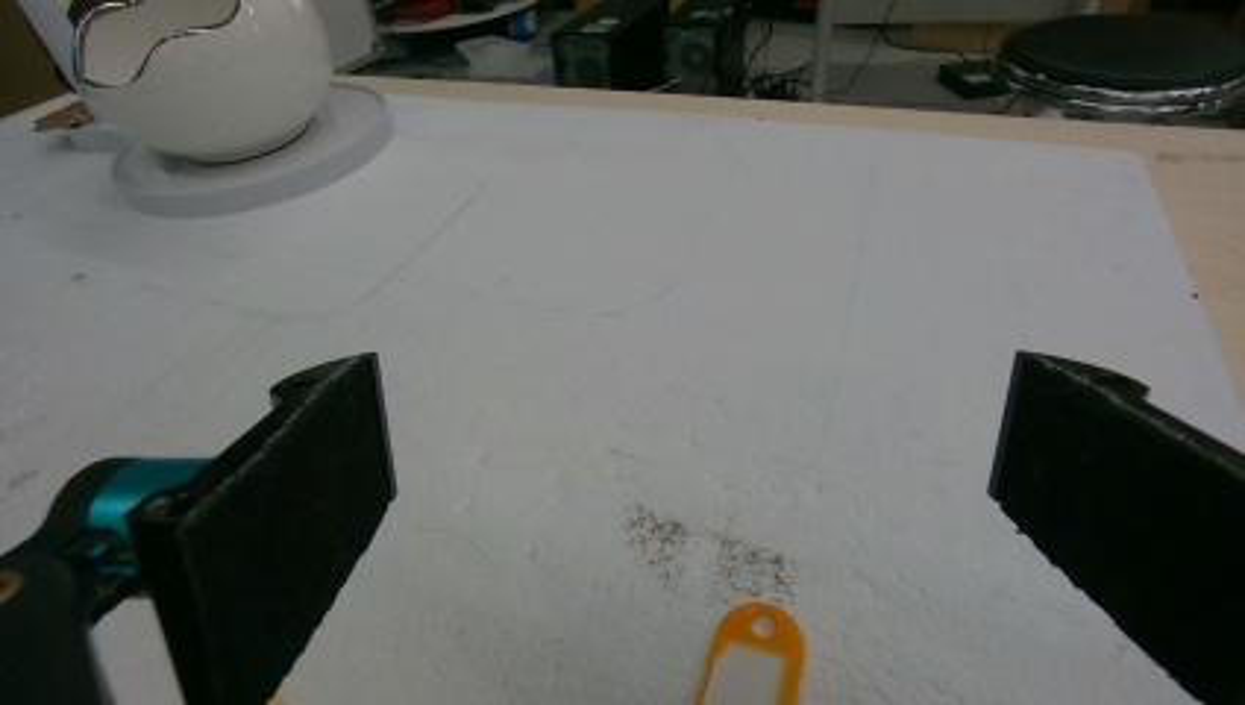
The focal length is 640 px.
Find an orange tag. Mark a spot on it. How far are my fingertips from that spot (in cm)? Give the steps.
Where the fingertips would meet: pixel (673, 388), depth ≈ 11.2 cm
Orange tag: pixel (753, 668), depth ≈ 15.4 cm
Forward = object depth - fingertip depth = 15.4 - 11.2 = 4.2 cm
Right of the fingertips ≈ 2.3 cm
Down from the fingertips ≈ 7.0 cm
Distance = √(forward² + right² + down²) = √(4.2² + 2.3² + 7.0²) = 8.5 cm
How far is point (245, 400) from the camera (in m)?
0.24
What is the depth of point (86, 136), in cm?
44.6
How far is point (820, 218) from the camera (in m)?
0.30
